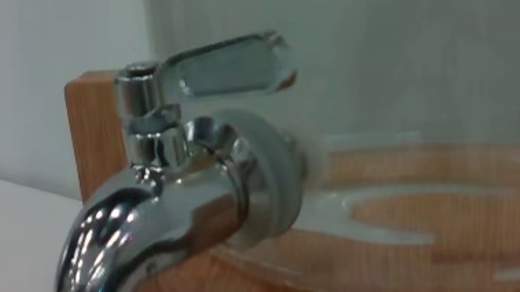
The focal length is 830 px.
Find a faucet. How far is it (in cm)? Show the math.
Position in the image: (177, 184)
Endpoints: (117, 174), (288, 228)
Size in pixels = √((288 - 117)² + (228 - 174)²) = 179 px
Actual size ≈ 4.3 cm
Depth = focal length × actual size / size in pixels = 830 × 4.3 / 179 = 19.9 cm
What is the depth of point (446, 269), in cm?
19.4
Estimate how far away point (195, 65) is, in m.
0.163
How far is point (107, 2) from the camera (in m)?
0.481
